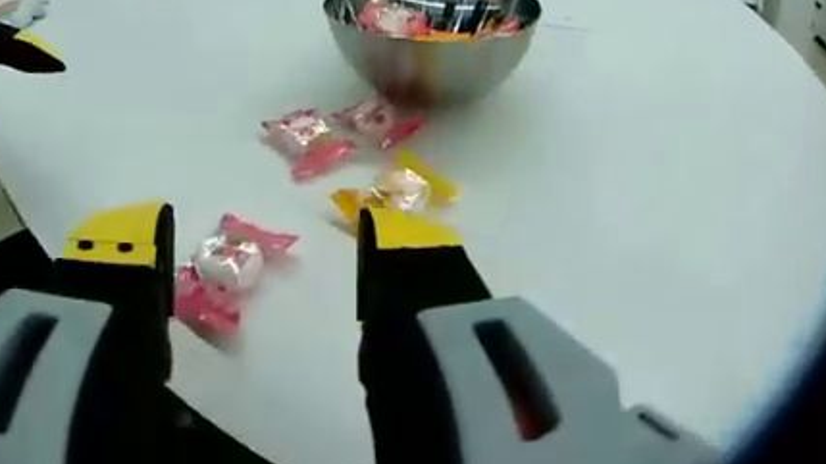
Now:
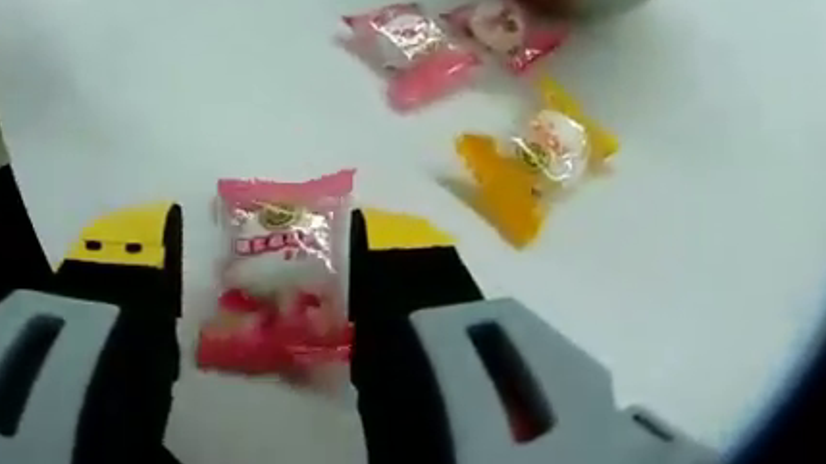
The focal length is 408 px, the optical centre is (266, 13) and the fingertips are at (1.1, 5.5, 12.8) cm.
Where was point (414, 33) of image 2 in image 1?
[310, 130]
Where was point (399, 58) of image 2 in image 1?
[298, 147]
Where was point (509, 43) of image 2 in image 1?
[379, 131]
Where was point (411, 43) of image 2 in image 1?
[307, 137]
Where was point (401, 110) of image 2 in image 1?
[298, 180]
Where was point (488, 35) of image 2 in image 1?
[364, 126]
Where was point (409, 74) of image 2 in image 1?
[304, 157]
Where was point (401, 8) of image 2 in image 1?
[301, 113]
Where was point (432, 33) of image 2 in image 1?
[321, 130]
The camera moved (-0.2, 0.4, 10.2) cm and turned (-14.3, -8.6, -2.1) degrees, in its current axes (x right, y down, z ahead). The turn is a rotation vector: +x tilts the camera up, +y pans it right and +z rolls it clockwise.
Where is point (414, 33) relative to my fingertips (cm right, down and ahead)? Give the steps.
Same point in image 1: (310, 130)
Lens distortion: too large to triangulate
Depth by eye ≈ 19.7 cm
Right of the camera ≈ 7.5 cm
Down from the camera ≈ 1.0 cm
From the fingertips = (right, down, depth) - fingertips = (7.5, 1.0, 19.7) - (1.1, 5.5, 12.8) = (6.4, -4.5, 6.9) cm
If I closed now, would that point be between the fingertips? no
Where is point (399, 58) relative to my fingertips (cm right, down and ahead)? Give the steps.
Same point in image 1: (298, 147)
Lens distortion: too large to triangulate
Depth by eye ≈ 19.6 cm
Right of the camera ≈ 6.7 cm
Down from the camera ≈ 2.3 cm
From the fingertips = (right, down, depth) - fingertips = (6.7, 2.3, 19.6) - (1.1, 5.5, 12.8) = (5.6, -3.2, 6.8) cm
If I closed now, would that point be between the fingertips? no
